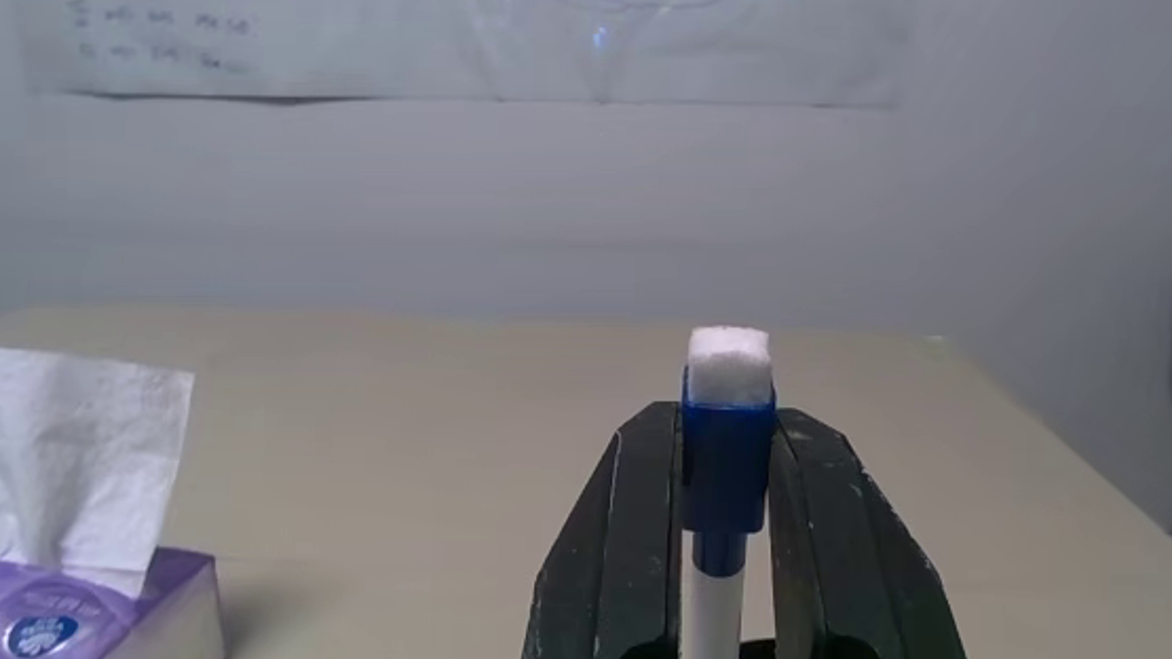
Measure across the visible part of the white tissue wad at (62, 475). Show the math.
Actual size ≈ 9.0 cm
Endpoints: (47, 567), (82, 357)
Size in the image = √((82 − 47)² + (567 − 357)²) = 213 px
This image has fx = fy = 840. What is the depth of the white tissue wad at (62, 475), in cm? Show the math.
Distance from the camera = focal length × actual size / size in the image = 840 × 9.0 / 213 = 35.5 cm
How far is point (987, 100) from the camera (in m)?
1.351
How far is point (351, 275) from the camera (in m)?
1.430
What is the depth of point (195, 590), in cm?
39.0
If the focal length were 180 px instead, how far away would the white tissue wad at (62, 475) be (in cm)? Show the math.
Distance from the camera = focal length × actual size / size in the image = 180 × 9.0 / 213 = 7.6 cm
